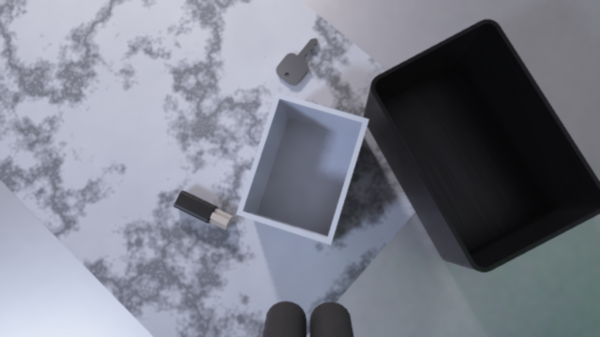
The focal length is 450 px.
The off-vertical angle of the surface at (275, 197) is 90°.
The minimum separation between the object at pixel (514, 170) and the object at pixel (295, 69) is 5.8 cm.
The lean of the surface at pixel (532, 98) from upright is 0°.
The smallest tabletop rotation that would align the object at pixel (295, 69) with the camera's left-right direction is 51°.
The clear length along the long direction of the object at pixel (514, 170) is 13.3 cm.
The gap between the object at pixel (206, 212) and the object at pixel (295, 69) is 11.7 cm.
